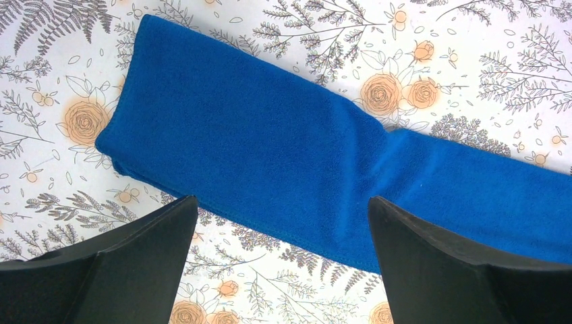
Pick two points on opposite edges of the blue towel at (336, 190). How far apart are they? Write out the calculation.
Actual size ≈ 14.6 cm
Endpoints: (313, 251), (367, 114)
Apparent size = √((367 - 313)² + (251 - 114)²) = 147 px
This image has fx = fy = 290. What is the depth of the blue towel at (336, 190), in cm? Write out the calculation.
Distance from the camera = focal length × actual size / apparent size = 290 × 14.6 / 147 = 28.8 cm
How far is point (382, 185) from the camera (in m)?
0.286
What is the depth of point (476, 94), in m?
0.278
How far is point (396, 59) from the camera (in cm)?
27.1
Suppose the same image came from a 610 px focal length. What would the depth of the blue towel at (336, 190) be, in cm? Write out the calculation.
Distance from the camera = focal length × actual size / apparent size = 610 × 14.6 / 147 = 60.6 cm
